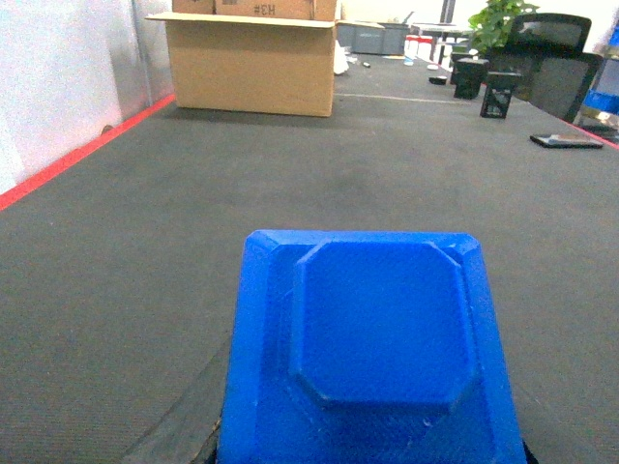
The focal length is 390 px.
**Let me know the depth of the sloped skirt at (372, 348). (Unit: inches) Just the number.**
2.5

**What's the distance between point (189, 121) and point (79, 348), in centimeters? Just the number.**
81.1

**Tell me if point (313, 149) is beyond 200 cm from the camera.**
no

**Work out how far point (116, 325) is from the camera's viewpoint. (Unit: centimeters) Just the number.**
39.1

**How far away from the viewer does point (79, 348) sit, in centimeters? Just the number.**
36.3

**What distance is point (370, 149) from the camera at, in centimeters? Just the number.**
91.8

